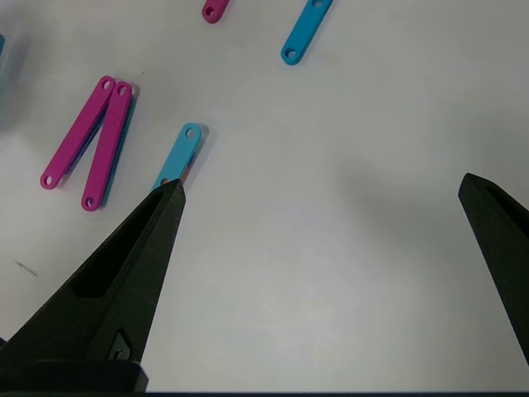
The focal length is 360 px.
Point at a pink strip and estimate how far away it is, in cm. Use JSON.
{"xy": [87, 119], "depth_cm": 35.2}
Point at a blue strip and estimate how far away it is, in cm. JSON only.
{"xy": [300, 46], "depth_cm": 31.0}
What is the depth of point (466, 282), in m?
0.26
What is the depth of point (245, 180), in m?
0.32
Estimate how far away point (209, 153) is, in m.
0.33
